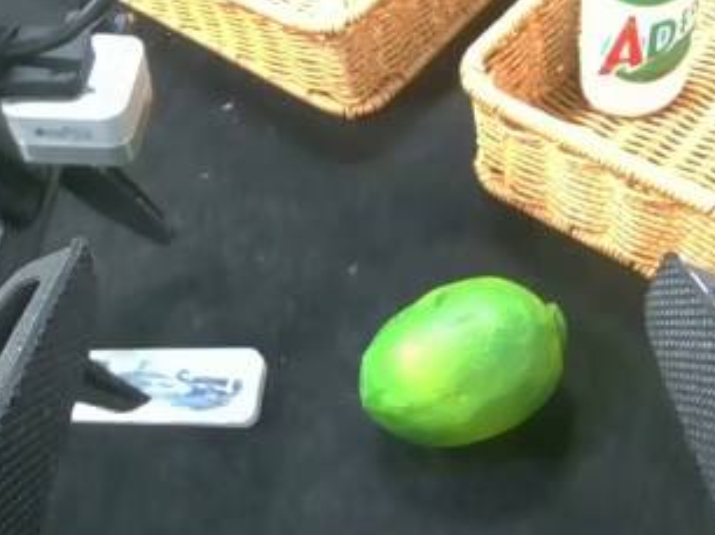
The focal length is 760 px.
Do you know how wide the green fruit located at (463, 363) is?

7.7 cm

